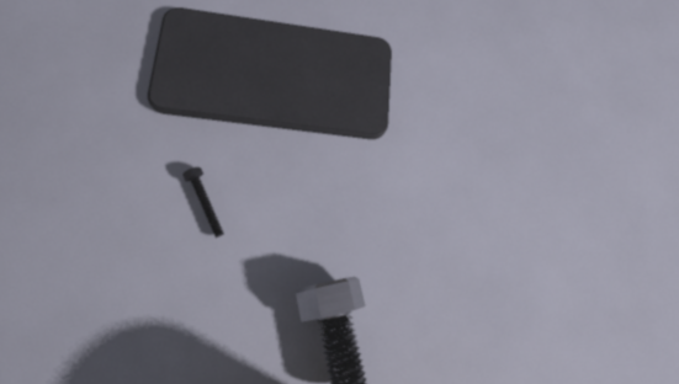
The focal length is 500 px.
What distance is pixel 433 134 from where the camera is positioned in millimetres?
323

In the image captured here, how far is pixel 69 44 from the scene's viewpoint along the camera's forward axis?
299 mm

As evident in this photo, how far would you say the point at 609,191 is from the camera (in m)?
0.33

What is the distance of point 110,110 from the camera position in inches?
11.56

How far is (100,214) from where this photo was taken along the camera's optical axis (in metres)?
0.28

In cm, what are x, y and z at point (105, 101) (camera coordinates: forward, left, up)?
(29.4, 14.0, 5.5)

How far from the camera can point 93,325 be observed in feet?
0.87

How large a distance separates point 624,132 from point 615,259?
91 millimetres

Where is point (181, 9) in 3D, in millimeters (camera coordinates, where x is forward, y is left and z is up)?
(307, 99, 115)

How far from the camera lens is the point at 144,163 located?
29.0cm

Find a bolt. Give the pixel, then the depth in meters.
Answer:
[337,330], 0.261 meters

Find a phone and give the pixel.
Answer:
[270,74]

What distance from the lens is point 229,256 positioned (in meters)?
0.28
